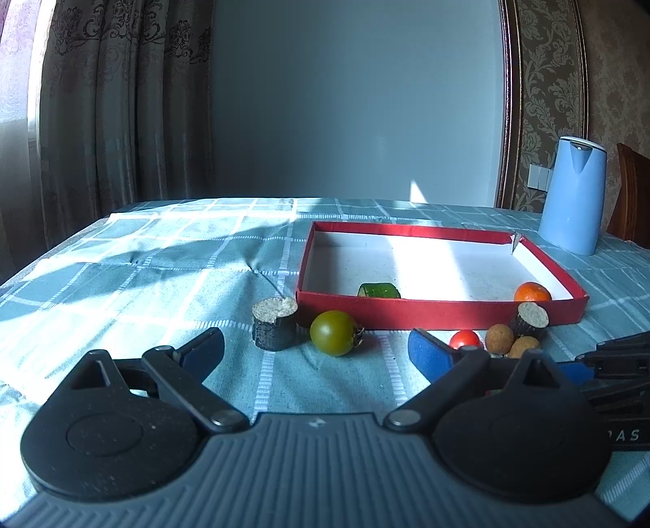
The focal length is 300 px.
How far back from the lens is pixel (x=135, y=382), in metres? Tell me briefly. Somewhere near 0.083 metres.
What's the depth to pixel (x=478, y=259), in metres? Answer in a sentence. Its depth is about 0.380 metres.
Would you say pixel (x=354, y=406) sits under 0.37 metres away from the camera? Yes
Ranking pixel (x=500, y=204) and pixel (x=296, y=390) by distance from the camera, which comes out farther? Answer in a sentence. Pixel (x=500, y=204) is further away.
